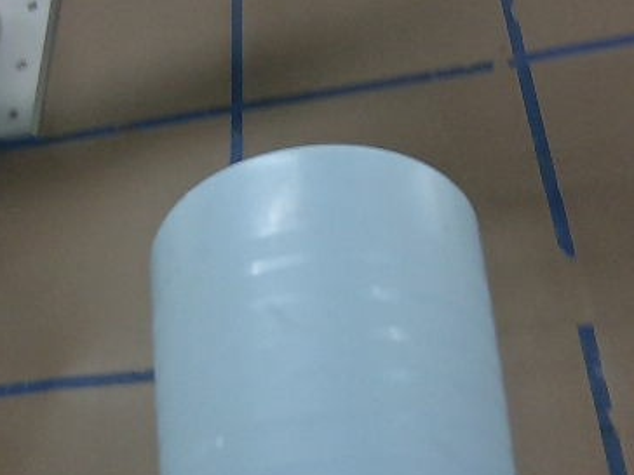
i need the depth for the spot at pixel x=476, y=105
a: 91.8 centimetres b: 64.6 centimetres
Answer: b
Let me know the depth of the spot at pixel x=535, y=220.
a: 15.9 centimetres b: 30.5 centimetres c: 112.8 centimetres d: 58.7 centimetres
Answer: d
Checking: how far is the spot at pixel x=521, y=267 from my camera right now?
a: 26.3 centimetres b: 57.1 centimetres
Answer: b
